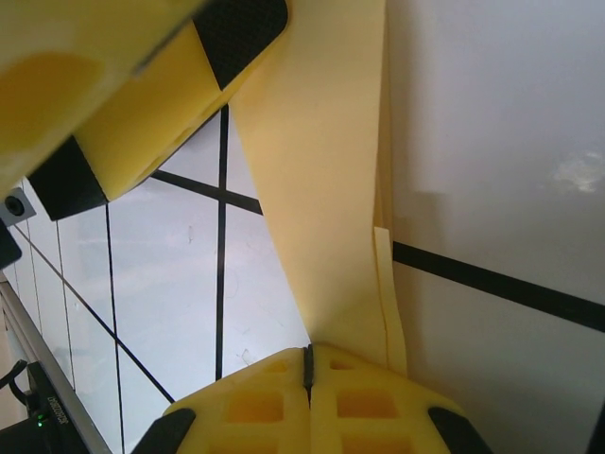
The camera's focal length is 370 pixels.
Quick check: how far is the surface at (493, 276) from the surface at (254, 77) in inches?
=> 3in
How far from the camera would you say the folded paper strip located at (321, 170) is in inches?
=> 3in
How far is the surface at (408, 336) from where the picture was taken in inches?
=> 3in
